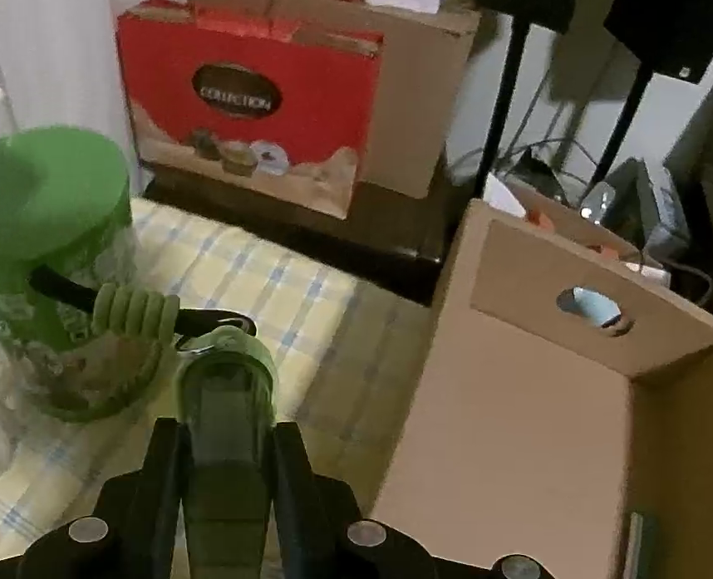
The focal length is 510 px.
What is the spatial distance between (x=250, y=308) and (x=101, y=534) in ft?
0.84

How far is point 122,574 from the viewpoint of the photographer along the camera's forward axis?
0.06 m

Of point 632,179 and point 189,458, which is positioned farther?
point 632,179

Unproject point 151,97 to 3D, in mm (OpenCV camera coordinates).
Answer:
(-229, -229, 536)

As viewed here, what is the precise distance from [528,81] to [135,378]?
33.11 inches

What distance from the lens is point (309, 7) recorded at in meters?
0.51

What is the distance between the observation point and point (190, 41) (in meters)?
0.48

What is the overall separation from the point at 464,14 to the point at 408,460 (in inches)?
22.07

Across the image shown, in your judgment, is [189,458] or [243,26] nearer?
[189,458]

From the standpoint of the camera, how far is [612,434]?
31.1 centimetres

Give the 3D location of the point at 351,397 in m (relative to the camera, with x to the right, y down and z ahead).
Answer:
(-0.002, 0.063, 0.300)

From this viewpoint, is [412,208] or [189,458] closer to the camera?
[189,458]

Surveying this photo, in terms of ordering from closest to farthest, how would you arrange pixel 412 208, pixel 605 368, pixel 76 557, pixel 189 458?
pixel 76 557
pixel 189 458
pixel 605 368
pixel 412 208

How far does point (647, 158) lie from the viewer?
85.1 centimetres

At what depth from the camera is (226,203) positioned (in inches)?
24.47

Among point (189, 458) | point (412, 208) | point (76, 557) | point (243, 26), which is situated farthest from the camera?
point (412, 208)

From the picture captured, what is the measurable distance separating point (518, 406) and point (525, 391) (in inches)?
0.53

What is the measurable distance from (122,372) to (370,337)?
0.16m

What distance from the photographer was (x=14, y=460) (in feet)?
0.74

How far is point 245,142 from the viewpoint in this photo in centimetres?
56.8

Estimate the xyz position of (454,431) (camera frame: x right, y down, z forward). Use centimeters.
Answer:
(6.0, 8.1, 29.1)

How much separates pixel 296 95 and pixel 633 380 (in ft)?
1.38

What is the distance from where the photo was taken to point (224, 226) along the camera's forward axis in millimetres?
359
